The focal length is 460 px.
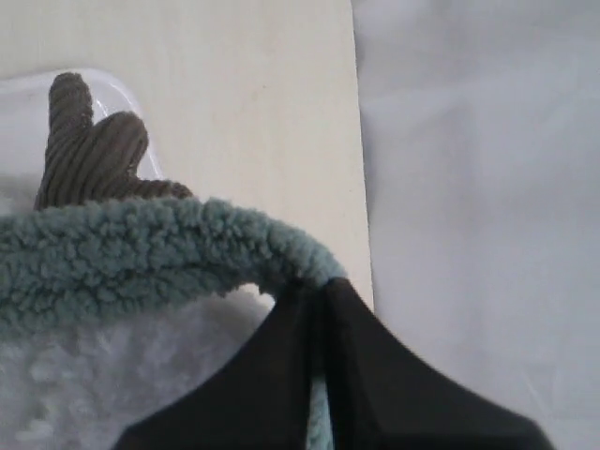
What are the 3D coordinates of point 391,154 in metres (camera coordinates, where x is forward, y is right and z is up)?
(0.518, 0.103, 0.059)

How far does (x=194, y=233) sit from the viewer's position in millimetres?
119

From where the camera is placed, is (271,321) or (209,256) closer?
(271,321)

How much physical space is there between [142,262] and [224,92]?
27.0 cm

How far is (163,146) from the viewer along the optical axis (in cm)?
32.1

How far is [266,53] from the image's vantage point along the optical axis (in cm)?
40.6

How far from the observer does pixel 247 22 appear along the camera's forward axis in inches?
15.32

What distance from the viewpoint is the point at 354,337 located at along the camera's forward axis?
85 mm

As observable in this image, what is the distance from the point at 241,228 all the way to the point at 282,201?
302mm

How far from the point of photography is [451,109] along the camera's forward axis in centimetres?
46.8

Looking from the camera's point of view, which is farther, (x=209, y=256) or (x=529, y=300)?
(x=529, y=300)

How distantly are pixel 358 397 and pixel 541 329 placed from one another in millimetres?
439

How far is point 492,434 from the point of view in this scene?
2.01 inches

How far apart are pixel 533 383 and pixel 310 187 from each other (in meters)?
0.285

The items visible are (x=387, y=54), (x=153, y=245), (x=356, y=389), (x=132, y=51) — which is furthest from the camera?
(x=387, y=54)

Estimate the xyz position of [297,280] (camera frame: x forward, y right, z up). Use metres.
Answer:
(0.115, 0.000, -0.018)

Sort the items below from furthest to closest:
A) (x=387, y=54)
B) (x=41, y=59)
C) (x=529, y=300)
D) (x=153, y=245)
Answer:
(x=387, y=54) → (x=529, y=300) → (x=41, y=59) → (x=153, y=245)

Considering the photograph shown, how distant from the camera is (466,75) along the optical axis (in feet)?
1.491

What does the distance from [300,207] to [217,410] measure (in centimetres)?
38.0

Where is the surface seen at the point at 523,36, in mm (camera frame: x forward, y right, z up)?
(416, 200, 152)

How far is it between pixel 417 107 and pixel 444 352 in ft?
0.873

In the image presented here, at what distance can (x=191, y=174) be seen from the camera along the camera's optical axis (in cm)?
34.1

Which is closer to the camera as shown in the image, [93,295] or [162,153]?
[93,295]
